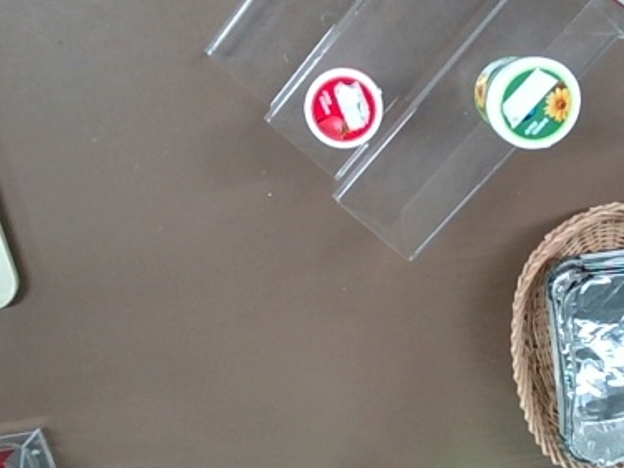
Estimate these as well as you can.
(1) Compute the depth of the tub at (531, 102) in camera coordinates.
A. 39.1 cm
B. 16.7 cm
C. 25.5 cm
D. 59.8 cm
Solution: A. 39.1 cm
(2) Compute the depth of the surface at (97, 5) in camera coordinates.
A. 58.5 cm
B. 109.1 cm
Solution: A. 58.5 cm
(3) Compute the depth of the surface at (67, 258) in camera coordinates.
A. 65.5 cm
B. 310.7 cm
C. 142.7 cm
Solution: A. 65.5 cm
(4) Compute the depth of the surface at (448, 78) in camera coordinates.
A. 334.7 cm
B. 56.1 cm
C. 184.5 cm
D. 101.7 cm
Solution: B. 56.1 cm
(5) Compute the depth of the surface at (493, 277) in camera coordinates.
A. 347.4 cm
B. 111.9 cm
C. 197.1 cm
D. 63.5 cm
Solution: D. 63.5 cm
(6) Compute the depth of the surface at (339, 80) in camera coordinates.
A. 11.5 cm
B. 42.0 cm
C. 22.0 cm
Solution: B. 42.0 cm
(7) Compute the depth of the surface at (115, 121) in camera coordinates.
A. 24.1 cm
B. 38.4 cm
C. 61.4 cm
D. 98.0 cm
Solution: C. 61.4 cm
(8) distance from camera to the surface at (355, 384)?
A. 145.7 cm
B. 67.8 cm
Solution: B. 67.8 cm
